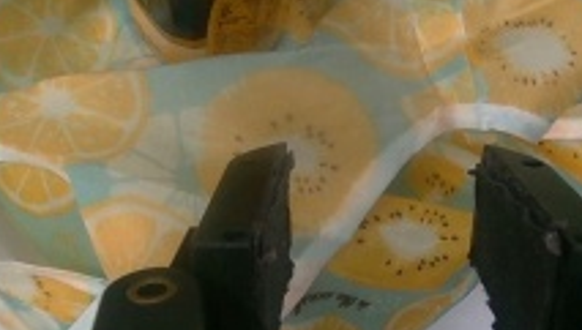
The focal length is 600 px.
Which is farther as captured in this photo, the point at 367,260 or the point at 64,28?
the point at 64,28

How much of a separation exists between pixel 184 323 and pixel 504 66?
12.9 centimetres

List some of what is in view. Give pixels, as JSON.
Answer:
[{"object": "crumpled cloth bag", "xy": [293, 129]}]

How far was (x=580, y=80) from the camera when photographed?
0.167m

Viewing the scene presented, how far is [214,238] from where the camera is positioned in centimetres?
7.7

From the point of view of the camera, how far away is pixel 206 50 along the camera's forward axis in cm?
20.3

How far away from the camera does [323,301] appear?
0.178 meters

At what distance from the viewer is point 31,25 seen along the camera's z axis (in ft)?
0.675

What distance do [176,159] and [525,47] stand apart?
0.102m

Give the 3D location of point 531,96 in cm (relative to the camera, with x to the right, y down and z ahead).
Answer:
(6.8, -1.9, 16.4)

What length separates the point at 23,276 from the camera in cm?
17.6

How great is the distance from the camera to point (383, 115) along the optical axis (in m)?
0.162

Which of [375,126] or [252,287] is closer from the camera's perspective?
[252,287]

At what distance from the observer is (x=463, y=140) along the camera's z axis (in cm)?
17.4

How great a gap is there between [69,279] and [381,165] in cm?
9.5

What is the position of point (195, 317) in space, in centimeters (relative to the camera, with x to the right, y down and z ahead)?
(-1.0, 1.7, 6.6)

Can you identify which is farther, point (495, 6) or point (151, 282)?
point (495, 6)

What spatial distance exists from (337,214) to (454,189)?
41mm
